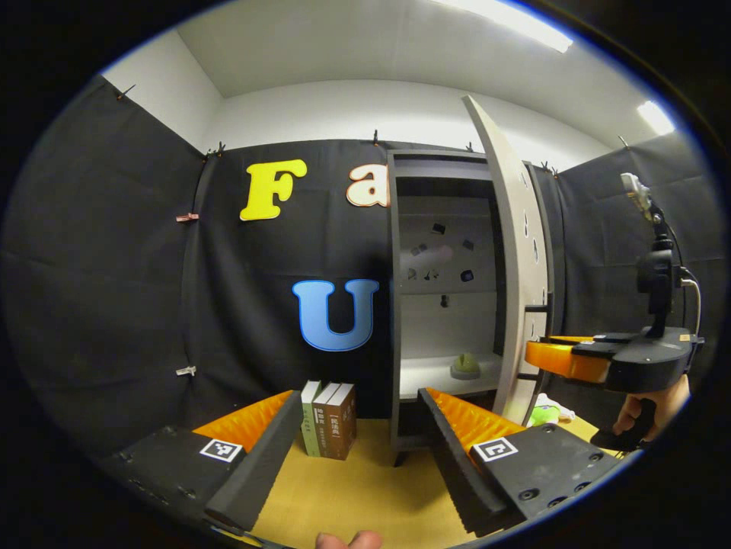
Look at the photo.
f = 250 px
**Question:** I'd like to know which is nearer the camera: the spot at <340, 462> or the spot at <443, 193>. Format: JSON
**Answer:** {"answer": "spot at <340, 462>"}

**Question:** how far is it the spot at <164, 354> to the spot at <474, 275>
In centimeters, please. Format: JSON
**Answer:** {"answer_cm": 105.4}

**Question:** For this image, determine the depth of the spot at <164, 354>. In centimeters, please. Format: JSON
**Answer:** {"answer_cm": 52.9}

**Question:** checking depth order, the spot at <414, 187> or the spot at <336, 245> nearer the camera? Format: JSON
**Answer:** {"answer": "spot at <414, 187>"}

**Question:** Based on this photo, what's the distance between the spot at <340, 462> and the spot at <443, 193> (centimeters)? Format: JSON
**Answer:** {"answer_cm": 97.2}

**Question:** Give me the depth of the spot at <382, 274>. In centimeters, please. Format: JSON
**Answer:** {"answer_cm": 86.3}

**Question:** Can you tell how far the spot at <474, 275> is from the camera (centimeters)? Format: JSON
**Answer:** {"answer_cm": 75.7}

